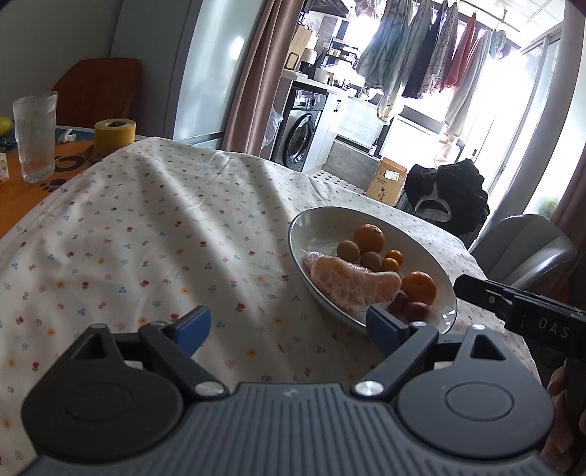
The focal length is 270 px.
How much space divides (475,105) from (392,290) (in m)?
2.106

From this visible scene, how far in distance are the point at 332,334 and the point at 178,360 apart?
0.574 ft

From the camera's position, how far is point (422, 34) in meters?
1.372

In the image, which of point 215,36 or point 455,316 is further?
point 215,36

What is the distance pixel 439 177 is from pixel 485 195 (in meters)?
0.260

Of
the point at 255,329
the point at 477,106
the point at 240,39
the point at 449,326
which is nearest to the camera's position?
the point at 255,329

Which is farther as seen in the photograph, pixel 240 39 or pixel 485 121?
pixel 485 121

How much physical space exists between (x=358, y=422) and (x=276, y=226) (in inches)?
11.71

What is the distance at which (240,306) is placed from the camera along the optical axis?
21.1 cm

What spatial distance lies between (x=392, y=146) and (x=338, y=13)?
143.7 cm

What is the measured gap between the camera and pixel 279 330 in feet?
0.708

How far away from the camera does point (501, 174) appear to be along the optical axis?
116.0 centimetres

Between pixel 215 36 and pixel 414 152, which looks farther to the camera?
pixel 414 152

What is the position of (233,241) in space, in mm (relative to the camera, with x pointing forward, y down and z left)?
(290, -4, 60)

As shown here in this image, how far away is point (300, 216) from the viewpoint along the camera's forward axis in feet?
0.977

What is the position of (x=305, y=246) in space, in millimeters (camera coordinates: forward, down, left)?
(286, 3, -18)

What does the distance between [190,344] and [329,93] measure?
2241 mm

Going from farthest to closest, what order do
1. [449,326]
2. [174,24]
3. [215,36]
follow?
1. [215,36]
2. [174,24]
3. [449,326]

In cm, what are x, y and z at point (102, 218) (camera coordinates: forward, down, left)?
(24.7, -2.8, 20.4)

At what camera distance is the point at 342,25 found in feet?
6.982

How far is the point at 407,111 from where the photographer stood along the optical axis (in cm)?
224.6

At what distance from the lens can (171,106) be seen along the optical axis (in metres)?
0.798

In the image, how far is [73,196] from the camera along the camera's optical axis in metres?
0.249
